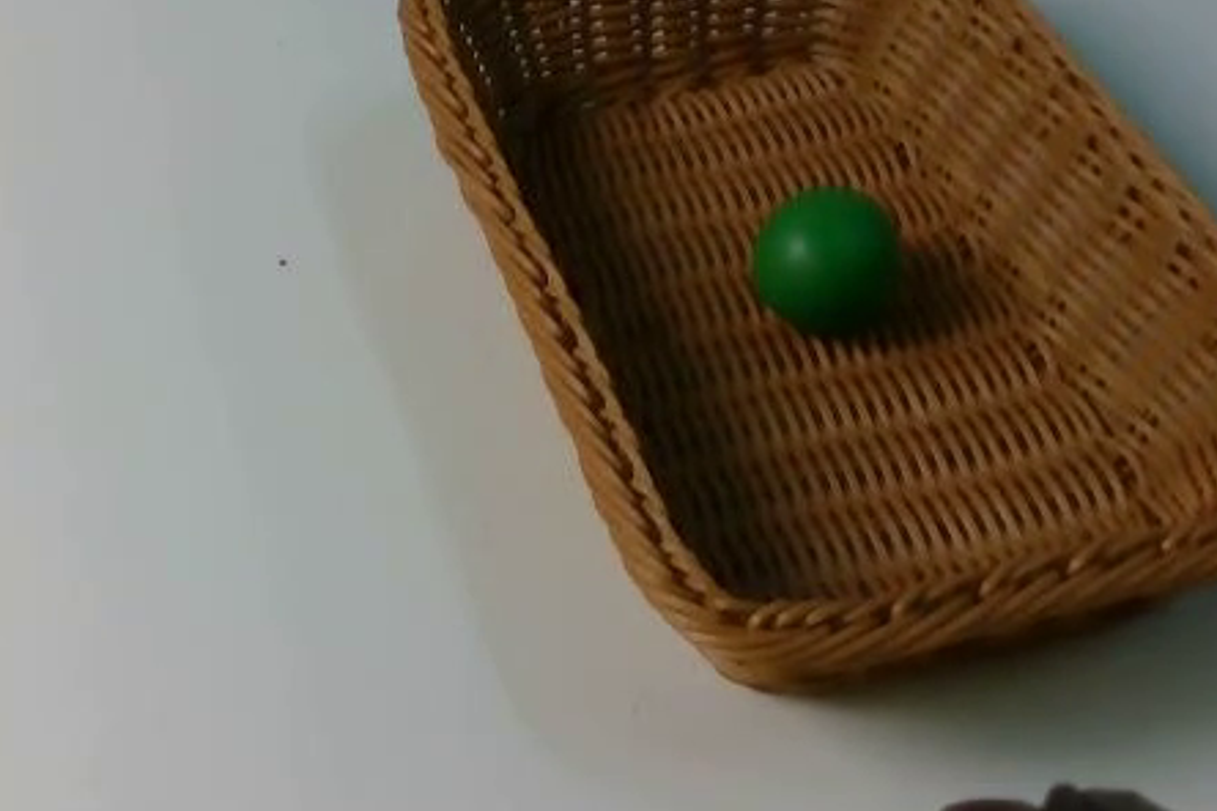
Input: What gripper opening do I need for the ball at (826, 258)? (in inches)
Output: 1.8
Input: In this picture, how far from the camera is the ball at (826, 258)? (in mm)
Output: 502
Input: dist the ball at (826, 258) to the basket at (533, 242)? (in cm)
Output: 9.0
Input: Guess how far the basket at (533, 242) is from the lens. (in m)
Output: 0.484
